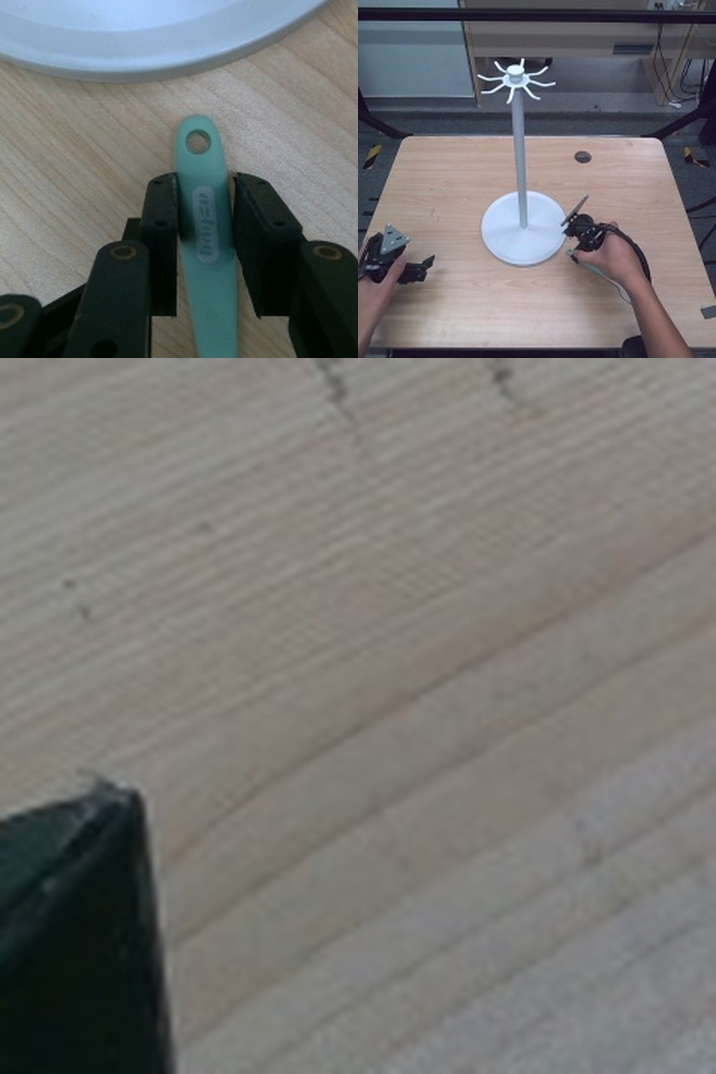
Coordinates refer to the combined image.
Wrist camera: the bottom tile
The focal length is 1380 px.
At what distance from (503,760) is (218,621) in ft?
0.149

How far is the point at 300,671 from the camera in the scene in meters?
0.176

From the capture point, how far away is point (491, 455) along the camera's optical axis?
18.5cm

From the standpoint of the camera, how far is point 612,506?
17.4 centimetres

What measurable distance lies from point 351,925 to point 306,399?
8.2 cm

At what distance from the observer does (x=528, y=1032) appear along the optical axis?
14.1 centimetres

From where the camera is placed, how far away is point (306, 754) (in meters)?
0.169

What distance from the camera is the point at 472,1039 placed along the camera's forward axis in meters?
0.143

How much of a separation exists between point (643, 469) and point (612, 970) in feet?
0.226

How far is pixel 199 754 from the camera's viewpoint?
0.174 metres

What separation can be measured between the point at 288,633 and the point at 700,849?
2.43 inches

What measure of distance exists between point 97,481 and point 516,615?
6.8cm

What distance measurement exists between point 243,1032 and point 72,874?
0.069 metres

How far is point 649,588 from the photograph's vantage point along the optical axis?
0.166 m

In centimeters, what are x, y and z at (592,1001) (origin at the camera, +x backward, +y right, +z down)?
(-14.1, 2.4, 3.0)

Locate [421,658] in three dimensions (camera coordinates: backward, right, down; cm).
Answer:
(-17.1, 0.8, -0.7)

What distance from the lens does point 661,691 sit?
15.8 cm

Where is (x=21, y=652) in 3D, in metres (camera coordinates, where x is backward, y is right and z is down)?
(-0.192, -0.042, -0.008)
